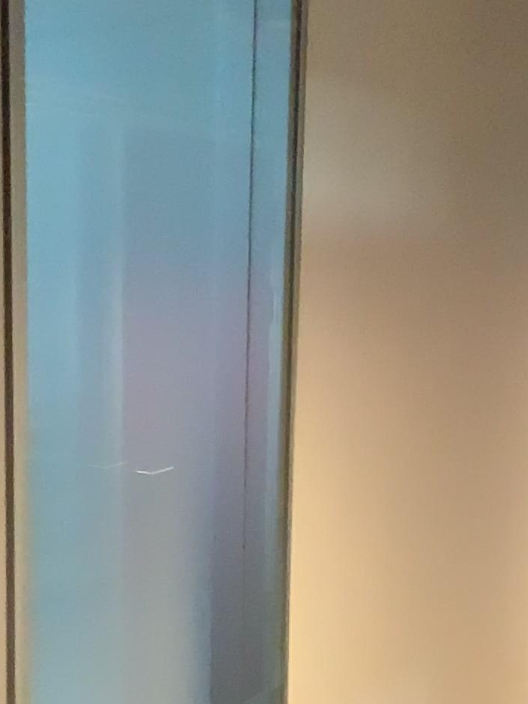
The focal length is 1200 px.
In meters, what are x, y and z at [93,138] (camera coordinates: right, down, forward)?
(-0.21, -0.26, 1.49)

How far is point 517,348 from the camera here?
2031mm

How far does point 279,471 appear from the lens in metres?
1.31

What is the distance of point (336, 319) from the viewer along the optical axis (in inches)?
55.6

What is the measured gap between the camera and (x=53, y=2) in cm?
150

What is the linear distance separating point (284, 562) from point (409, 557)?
37 centimetres

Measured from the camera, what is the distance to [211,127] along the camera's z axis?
1.34m

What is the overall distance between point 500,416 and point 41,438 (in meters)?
0.81

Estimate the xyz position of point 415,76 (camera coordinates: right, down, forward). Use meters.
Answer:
(0.19, -0.35, 1.57)

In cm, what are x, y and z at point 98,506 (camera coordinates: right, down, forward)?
(-21, 20, 152)

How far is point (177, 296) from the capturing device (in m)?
1.41

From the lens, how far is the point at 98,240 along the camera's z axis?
149cm

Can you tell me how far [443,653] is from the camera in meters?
1.80

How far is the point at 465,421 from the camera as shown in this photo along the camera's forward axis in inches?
72.4
